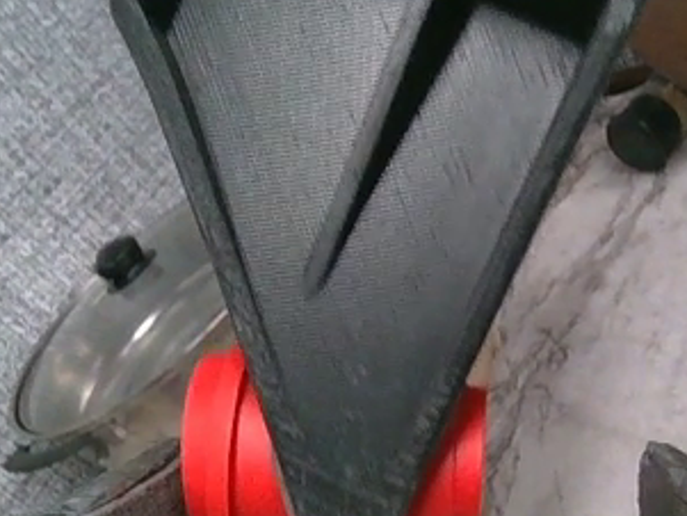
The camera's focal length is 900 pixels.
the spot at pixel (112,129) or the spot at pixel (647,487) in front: spot at pixel (647,487)
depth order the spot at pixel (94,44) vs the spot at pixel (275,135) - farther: spot at pixel (94,44)
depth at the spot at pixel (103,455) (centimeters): 63.1
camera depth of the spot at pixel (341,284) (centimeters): 11.9
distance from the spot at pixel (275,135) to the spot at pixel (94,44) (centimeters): 77.6
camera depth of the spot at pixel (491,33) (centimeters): 11.5
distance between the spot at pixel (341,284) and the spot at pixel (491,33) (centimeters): 3.7
